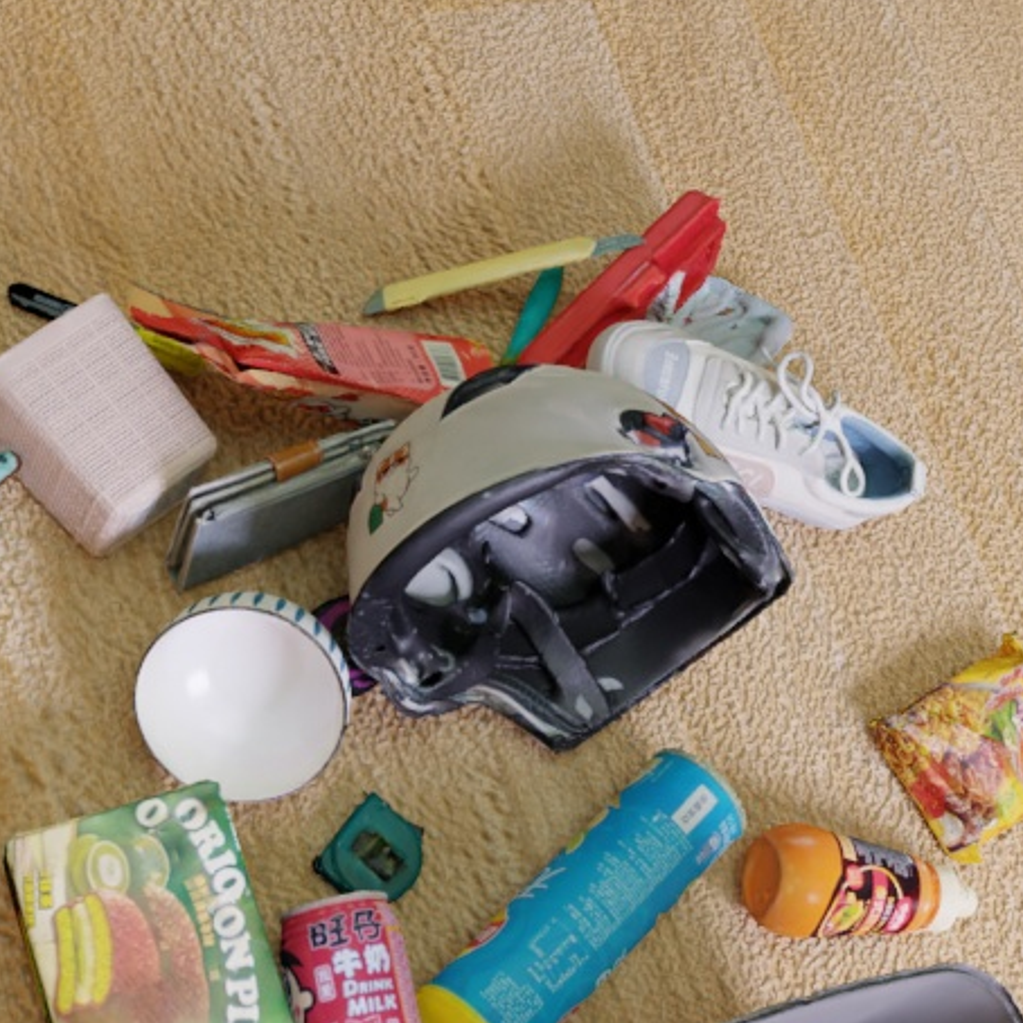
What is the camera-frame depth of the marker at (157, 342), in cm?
123.5
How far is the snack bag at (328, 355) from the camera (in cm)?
119.4
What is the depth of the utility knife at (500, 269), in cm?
129.9
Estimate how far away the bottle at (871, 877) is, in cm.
122.5
